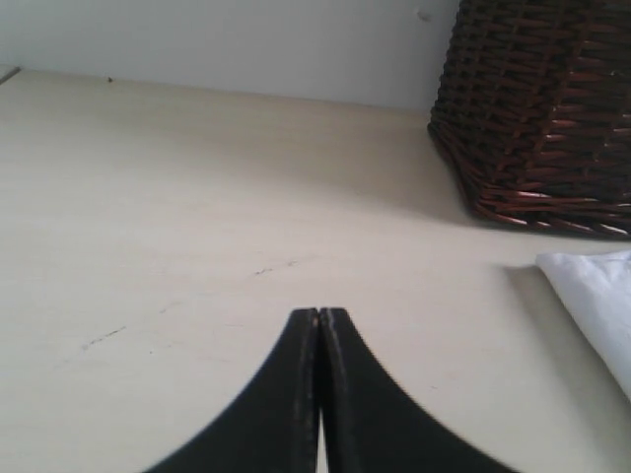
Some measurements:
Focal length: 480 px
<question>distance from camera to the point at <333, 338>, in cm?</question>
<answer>It's about 9.8 centimeters away.</answer>
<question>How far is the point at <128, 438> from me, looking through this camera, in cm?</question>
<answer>26.1 centimeters.</answer>
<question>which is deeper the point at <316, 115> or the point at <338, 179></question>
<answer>That's the point at <316, 115>.</answer>
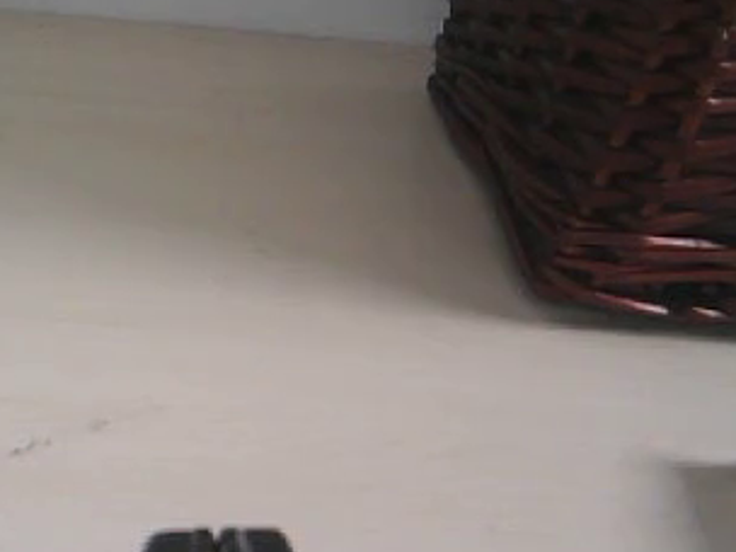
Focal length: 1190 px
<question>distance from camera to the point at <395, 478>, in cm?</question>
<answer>It's about 38.4 centimeters away.</answer>
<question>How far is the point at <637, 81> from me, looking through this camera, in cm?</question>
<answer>43.2 centimeters.</answer>
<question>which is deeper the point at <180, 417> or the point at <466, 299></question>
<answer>That's the point at <466, 299>.</answer>
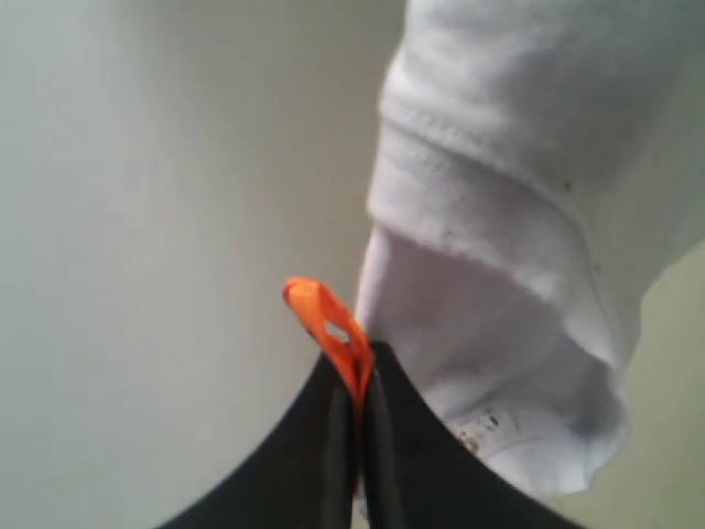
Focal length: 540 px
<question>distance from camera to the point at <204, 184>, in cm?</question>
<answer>It's about 51.0 centimeters away.</answer>
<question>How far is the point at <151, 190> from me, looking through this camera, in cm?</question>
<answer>48.7 centimeters.</answer>
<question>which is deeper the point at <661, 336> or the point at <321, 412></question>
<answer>That's the point at <661, 336>.</answer>
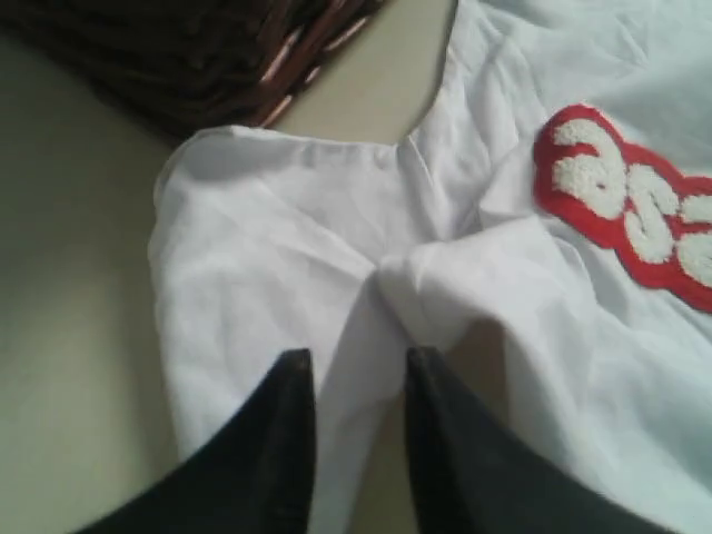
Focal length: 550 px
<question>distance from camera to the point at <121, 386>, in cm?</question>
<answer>It's about 20.6 centimeters away.</answer>
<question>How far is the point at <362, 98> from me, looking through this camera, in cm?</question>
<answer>25.3 centimeters.</answer>
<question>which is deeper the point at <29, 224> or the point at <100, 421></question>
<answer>That's the point at <29, 224>.</answer>
